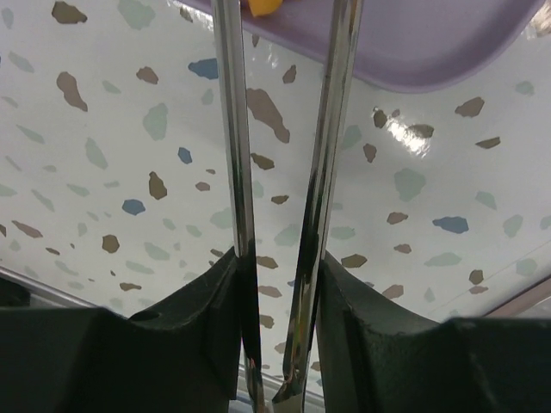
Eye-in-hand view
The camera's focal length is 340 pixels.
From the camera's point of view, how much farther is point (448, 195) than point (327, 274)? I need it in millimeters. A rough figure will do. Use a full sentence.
With point (327, 274) set to zero depth, point (448, 195) sits at 62 millimetres.

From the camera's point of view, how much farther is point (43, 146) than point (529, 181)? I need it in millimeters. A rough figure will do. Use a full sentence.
With point (529, 181) set to zero depth, point (43, 146) sits at 27 millimetres.

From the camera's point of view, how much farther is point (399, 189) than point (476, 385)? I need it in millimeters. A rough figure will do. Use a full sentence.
With point (476, 385) set to zero depth, point (399, 189) sits at 140 millimetres.

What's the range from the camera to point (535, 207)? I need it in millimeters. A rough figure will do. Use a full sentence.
Relative to the camera, point (535, 207) sits at a depth of 170 millimetres.

